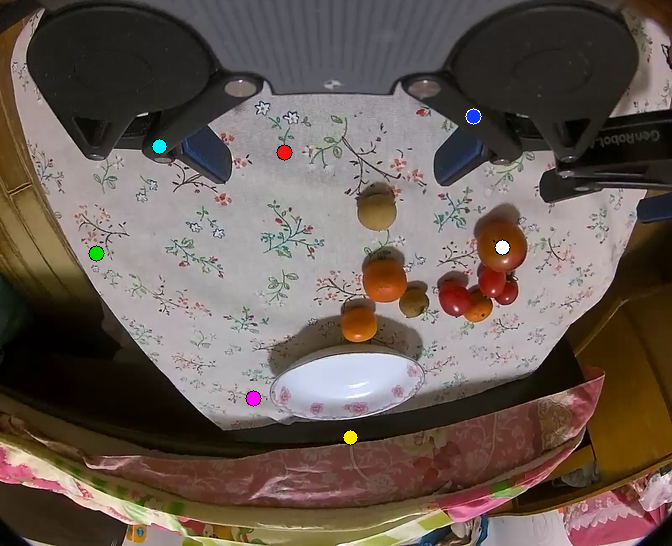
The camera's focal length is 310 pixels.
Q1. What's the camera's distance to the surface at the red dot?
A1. 187 mm

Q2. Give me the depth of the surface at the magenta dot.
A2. 398 mm

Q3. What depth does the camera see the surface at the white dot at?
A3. 212 mm

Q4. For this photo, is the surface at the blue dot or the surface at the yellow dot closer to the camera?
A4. The surface at the blue dot

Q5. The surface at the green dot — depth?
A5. 217 mm

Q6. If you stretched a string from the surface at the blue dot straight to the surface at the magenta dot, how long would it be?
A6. 435 mm

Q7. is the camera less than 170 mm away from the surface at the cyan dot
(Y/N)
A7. Y

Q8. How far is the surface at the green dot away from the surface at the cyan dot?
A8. 214 mm

